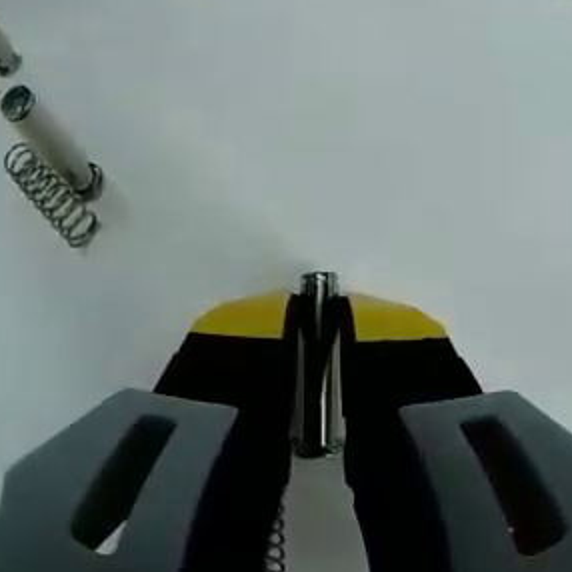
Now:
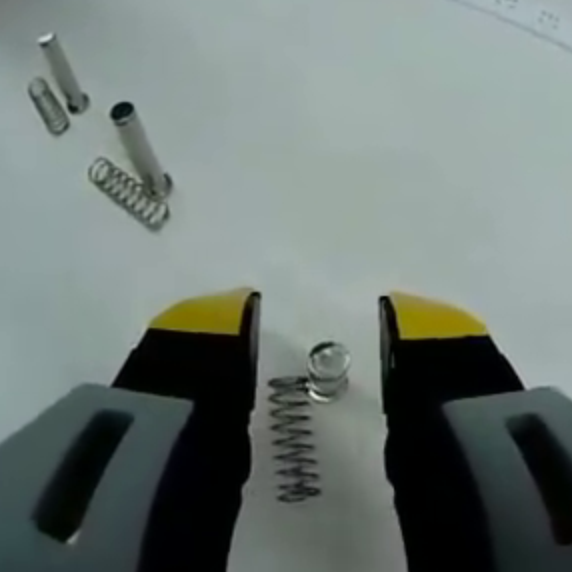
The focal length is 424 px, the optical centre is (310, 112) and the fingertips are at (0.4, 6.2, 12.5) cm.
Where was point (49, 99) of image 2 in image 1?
out of view
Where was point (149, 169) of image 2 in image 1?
[68, 163]
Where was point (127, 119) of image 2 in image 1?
[25, 112]
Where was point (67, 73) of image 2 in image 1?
out of view
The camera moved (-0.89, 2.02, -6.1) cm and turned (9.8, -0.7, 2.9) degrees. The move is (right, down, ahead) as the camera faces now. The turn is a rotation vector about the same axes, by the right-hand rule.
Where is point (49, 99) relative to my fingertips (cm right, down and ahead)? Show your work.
Same point in image 1: out of view, so can't triangulate
Estimated depth ≈ 24.8 cm
Right of the camera ≈ -17.7 cm
Down from the camera ≈ -0.9 cm
From the fingertips = (right, down, depth) - fingertips = (-17.7, -0.9, 24.8) - (0.4, 6.2, 12.5) = (-18.1, -7.1, 12.3) cm
Between the fingers? no
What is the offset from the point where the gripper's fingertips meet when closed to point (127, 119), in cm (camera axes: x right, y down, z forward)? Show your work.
Same point in image 1: (25, 112)
Lens distortion: too large to triangulate
Estimated depth ≈ 16.7 cm
Right of the camera ≈ -7.8 cm
Down from the camera ≈ 0.3 cm
From the fingertips = (right, down, depth) - fingertips = (-7.8, 0.3, 16.7) - (0.4, 6.2, 12.5) = (-8.2, -5.9, 4.2) cm
Between the fingers? no
